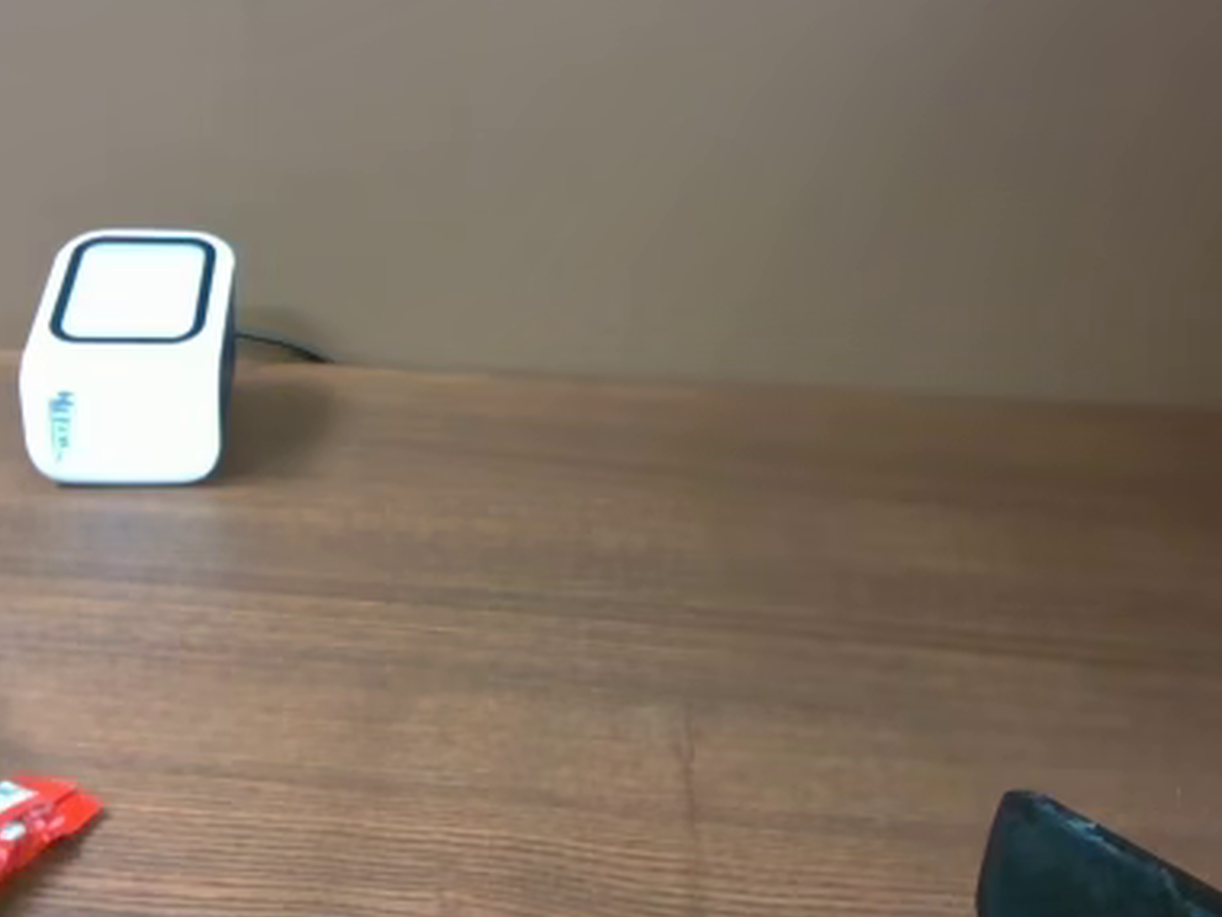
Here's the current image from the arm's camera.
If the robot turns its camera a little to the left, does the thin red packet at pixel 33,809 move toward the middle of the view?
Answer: Yes.
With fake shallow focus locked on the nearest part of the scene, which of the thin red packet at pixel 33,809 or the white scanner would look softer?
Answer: The white scanner.
